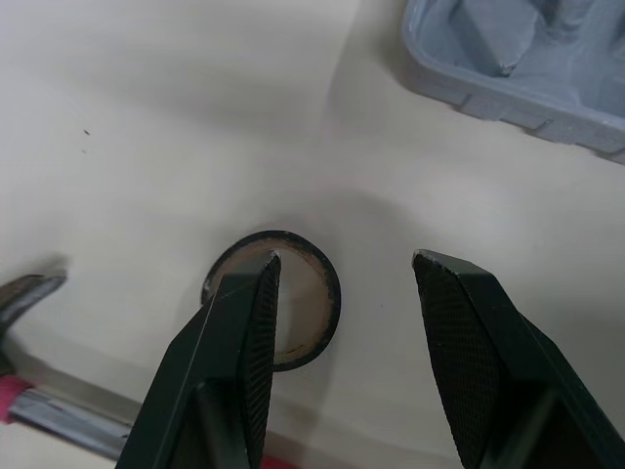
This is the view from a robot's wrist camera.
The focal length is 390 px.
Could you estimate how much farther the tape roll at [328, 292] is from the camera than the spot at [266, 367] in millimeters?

36 mm

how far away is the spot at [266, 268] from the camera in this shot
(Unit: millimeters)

98 mm

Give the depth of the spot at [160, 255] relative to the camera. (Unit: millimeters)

121 mm

